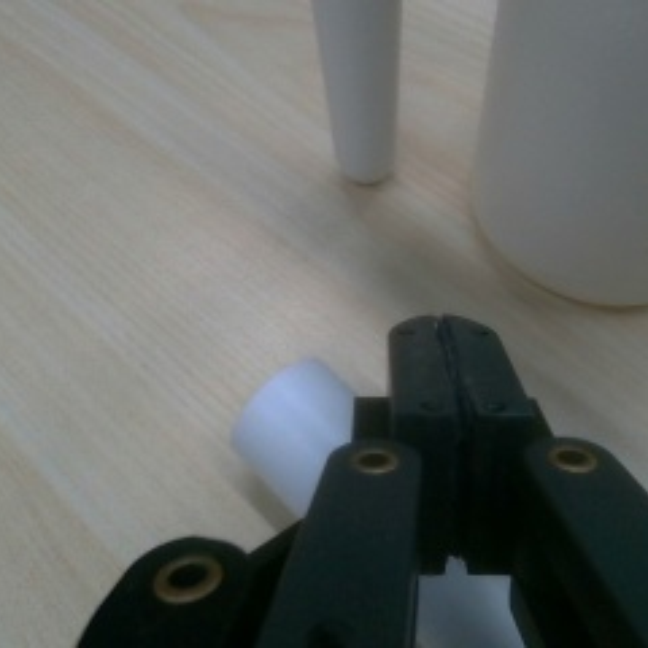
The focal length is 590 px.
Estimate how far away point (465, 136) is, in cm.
18.2
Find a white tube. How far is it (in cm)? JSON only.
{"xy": [346, 60], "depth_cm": 13.4}
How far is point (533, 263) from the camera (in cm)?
14.4
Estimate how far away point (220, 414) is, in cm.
13.7
